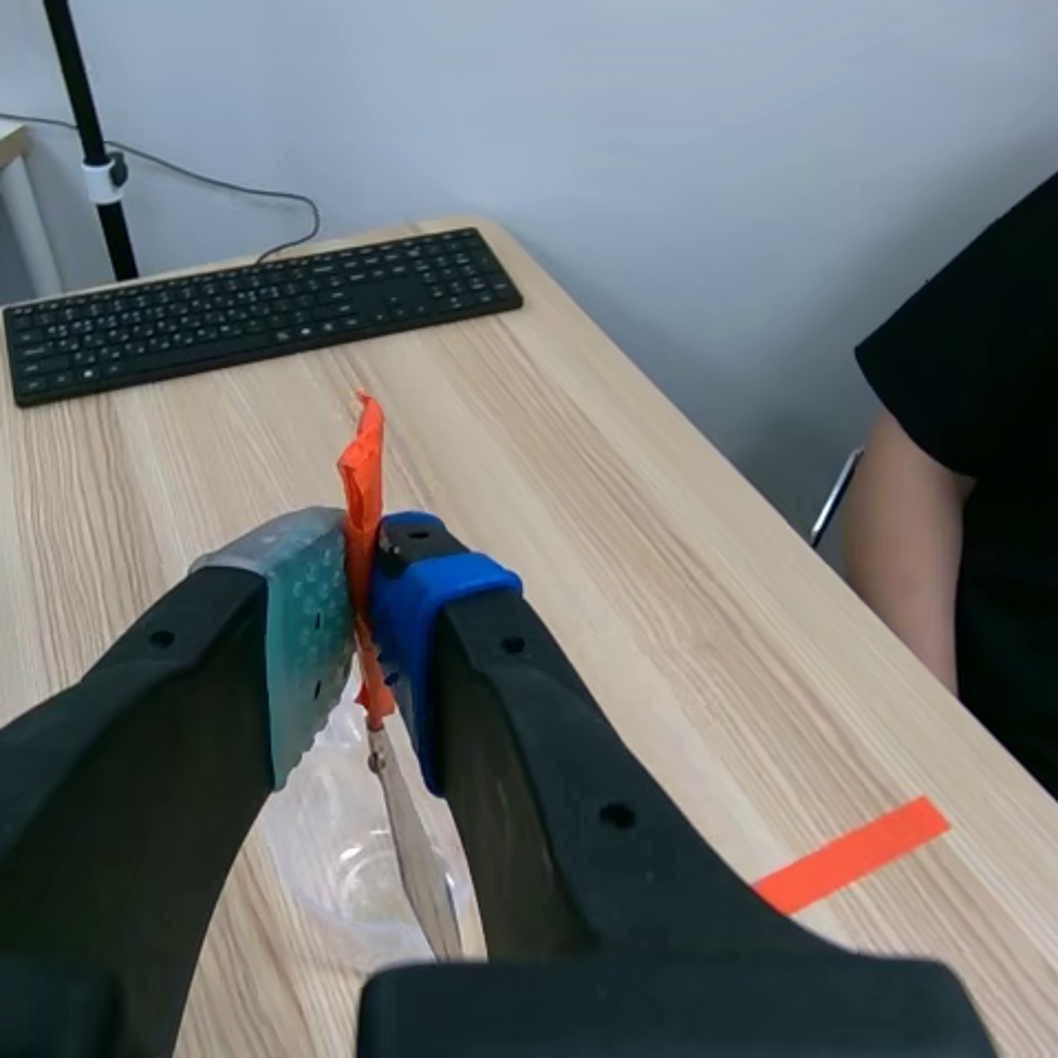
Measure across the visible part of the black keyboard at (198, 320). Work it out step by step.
Physical size: about 42.3 cm
Edge pixels: (9, 358), (498, 262)
Size in the image = sqrt((498 - 9)^2 + (358 - 262)^2) = 498 px
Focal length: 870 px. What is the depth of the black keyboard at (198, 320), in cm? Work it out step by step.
Depth = focal length * physical size / size in the image = 870 * 42.3 / 498 = 73.9 cm
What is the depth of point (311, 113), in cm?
85.4
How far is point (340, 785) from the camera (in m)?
0.46
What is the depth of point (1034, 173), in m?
0.70
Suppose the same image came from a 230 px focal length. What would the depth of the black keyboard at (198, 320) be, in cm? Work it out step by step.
Depth = focal length * physical size / size in the image = 230 * 42.3 / 498 = 19.5 cm
